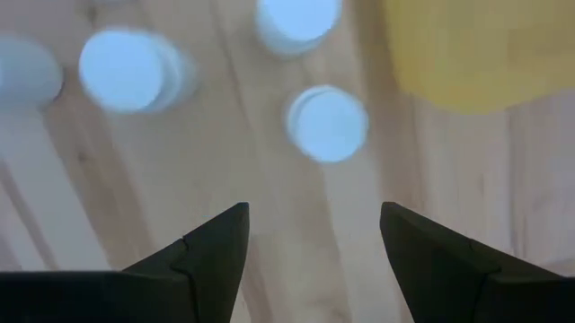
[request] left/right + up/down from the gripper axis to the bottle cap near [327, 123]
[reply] It's 0.9 centimetres to the right and 2.4 centimetres up.
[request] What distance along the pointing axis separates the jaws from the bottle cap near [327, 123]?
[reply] Roughly 4.4 centimetres ahead of the tips.
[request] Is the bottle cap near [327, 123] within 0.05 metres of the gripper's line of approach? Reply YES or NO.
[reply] YES
